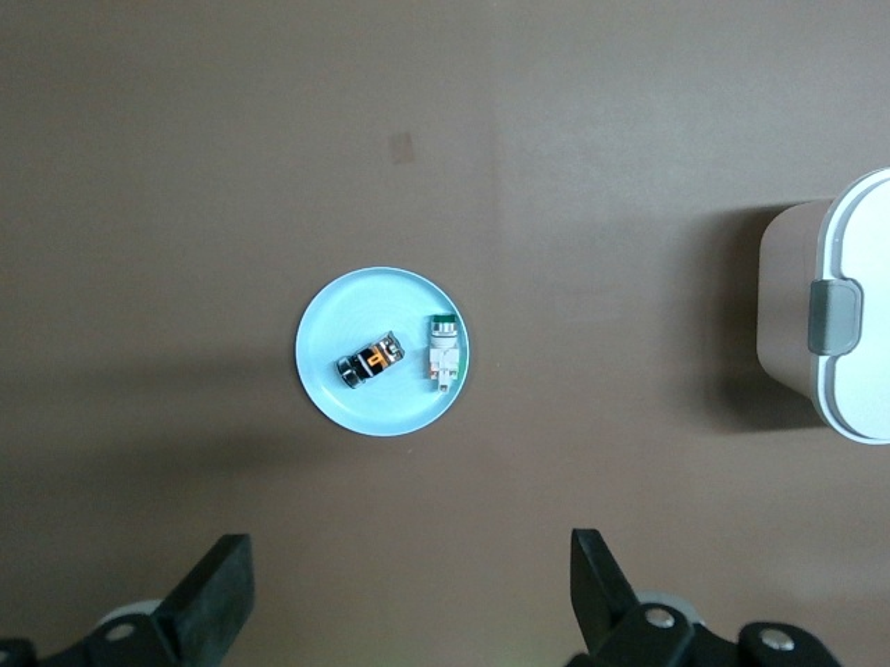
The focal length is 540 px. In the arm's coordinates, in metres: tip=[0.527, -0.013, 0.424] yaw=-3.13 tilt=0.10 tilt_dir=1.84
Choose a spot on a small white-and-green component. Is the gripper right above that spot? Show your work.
Small white-and-green component: pixel (442, 327)
Where the gripper would land: (429, 324)
Offset right in the image ≈ 0.013 m
Offset up in the image ≈ 0.000 m
Image right, in the arm's axes = (cos(yaw), sin(yaw)) = (cos(-3.13), sin(-3.13)) = (-1.000, -0.012)
Image up, in the arm's axes = (-sin(yaw), cos(yaw)) = (0.012, -1.000)
Move = offset right × image right + offset up × image up = 0.013 × (-1.000, -0.012) + 0.000 × (0.012, -1.000) = (-0.013, 0.000) m
Goal = tip + move = (0.527, -0.013) + (-0.013, 0.000) = (0.514, -0.013) m
Distance to move = √((-0.013)² + 0.000²) = 0.013 m
Lined up (within 0.02 m)? 0.013 < 0.02, so yes
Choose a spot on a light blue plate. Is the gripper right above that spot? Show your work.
Light blue plate: pixel (366, 305)
Where the gripper would land: (429, 324)
Offset right in the image ≈ -0.068 m
Offset up in the image ≈ 0.023 m
Image right, in the arm's axes = (cos(yaw), sin(yaw)) = (cos(-3.13), sin(-3.13)) = (-1.000, -0.012)
Image up, in the arm's axes = (-sin(yaw), cos(yaw)) = (0.012, -1.000)
Move = offset right × image right + offset up × image up = -0.068 × (-1.000, -0.012) + 0.023 × (0.012, -1.000) = (0.068, -0.022) m
Goal = tip + move = (0.527, -0.013) + (0.068, -0.022) = (0.595, -0.035) m
Distance to move = √(0.068² + (-0.022)²) = 0.071 m
Lined up (within 0.02 m)? 0.071 ≥ 0.02, so no
